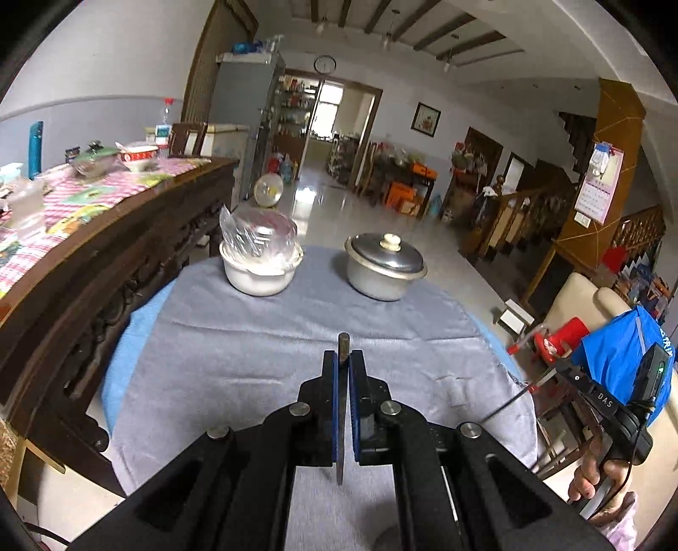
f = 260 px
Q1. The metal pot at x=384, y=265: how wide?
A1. about 19.5cm

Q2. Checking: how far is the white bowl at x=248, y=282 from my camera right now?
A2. about 49.8cm

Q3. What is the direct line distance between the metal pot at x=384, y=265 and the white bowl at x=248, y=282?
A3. about 30.1cm

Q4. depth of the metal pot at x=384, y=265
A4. about 58.5cm

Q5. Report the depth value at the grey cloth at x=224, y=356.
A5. about 38.9cm

